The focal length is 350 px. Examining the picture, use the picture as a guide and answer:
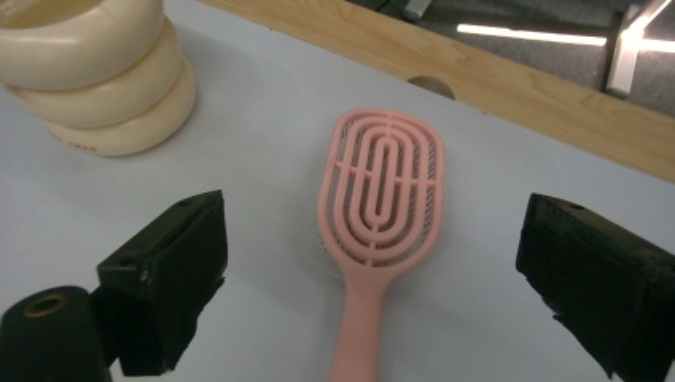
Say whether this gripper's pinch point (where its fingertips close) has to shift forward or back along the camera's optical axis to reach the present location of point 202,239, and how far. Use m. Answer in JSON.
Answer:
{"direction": "back", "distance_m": 0.035}

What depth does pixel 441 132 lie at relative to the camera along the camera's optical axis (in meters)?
0.269

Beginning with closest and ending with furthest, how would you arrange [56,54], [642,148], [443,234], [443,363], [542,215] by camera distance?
[542,215] → [56,54] → [443,363] → [443,234] → [642,148]

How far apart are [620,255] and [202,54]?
0.307 metres

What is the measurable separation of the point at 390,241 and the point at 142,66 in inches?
6.90

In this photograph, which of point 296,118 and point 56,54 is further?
point 296,118

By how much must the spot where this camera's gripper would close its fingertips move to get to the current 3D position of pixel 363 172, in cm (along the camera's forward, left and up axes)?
(9.8, -0.7, 1.7)

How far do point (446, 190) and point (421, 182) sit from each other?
0.154ft

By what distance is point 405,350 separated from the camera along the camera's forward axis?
0.197 meters

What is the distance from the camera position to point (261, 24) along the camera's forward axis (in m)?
0.334

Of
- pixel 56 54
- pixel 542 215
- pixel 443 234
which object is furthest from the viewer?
pixel 443 234

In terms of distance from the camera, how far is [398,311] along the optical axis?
8.14 inches

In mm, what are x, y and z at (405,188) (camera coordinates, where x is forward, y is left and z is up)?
(207, -41, 1)

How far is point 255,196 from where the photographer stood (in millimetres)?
235

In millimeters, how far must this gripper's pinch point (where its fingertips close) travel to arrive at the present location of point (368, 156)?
114

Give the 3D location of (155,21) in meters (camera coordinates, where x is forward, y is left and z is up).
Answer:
(0.192, 0.102, 0.095)

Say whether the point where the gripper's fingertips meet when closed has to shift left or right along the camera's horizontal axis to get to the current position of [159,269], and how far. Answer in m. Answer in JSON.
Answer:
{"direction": "left", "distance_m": 0.041}

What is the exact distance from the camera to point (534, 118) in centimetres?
30.6

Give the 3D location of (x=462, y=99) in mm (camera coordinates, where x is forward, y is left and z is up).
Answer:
(312, -113, 82)

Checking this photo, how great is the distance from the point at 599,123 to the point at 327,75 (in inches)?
9.75

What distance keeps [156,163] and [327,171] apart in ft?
0.409

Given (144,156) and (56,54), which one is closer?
(56,54)

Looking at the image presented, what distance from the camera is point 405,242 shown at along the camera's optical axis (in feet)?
0.642

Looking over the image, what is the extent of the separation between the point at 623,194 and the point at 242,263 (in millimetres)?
275

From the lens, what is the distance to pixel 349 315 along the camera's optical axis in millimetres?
182

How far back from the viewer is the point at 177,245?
0.225 ft

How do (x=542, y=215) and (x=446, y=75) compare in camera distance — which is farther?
(x=446, y=75)
